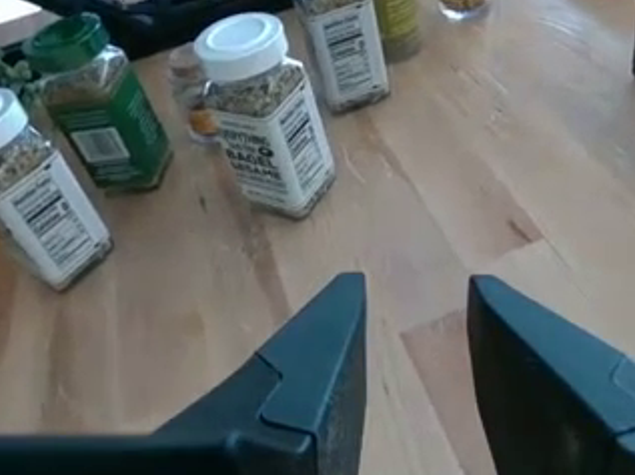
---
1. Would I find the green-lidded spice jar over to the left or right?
Left.
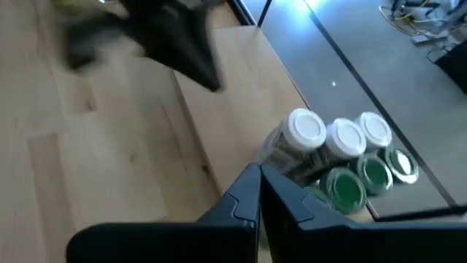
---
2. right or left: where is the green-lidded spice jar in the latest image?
Right.
